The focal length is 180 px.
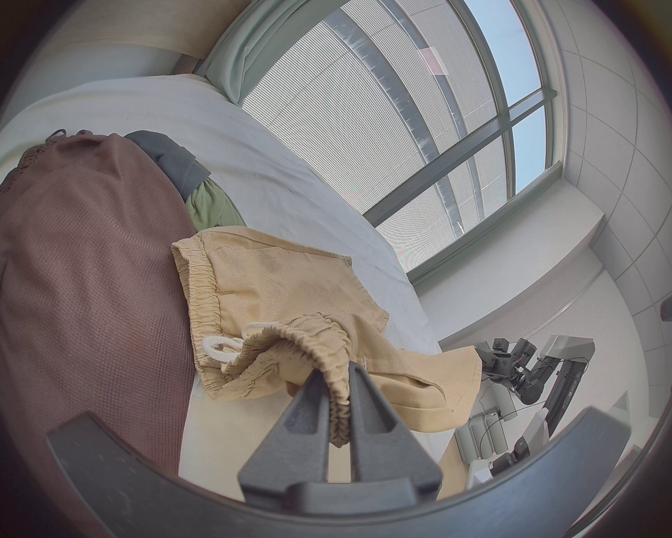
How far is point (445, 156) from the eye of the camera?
123.3 cm

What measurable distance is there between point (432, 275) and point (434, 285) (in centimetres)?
13.3

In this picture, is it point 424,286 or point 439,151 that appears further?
point 424,286

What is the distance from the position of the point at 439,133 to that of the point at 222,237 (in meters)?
1.701

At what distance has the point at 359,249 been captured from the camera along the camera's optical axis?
772 millimetres

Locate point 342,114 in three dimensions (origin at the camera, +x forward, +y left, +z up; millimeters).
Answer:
(925, -43, 968)

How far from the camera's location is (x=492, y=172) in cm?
132.8

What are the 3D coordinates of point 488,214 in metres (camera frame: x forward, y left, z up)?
(1.697, -1.787, 0.640)

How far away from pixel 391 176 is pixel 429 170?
13.38 inches

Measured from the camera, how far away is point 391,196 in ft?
4.872

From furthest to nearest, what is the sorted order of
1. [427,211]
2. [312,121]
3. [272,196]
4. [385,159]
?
[427,211] → [385,159] → [312,121] → [272,196]

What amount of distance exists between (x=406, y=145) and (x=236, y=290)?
5.022 ft

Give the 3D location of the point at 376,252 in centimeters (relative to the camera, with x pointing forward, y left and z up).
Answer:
(101.2, -22.6, 9.6)

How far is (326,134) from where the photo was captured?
3.321 feet

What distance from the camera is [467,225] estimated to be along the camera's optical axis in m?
1.777

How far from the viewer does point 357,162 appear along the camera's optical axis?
3.991ft

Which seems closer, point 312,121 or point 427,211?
point 312,121

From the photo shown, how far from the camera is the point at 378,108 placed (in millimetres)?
933

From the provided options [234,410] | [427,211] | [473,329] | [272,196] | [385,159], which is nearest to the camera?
[234,410]

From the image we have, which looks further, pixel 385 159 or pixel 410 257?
pixel 410 257

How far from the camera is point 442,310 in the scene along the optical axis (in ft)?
6.210

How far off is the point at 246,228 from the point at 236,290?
112 millimetres

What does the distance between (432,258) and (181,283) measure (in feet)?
7.227
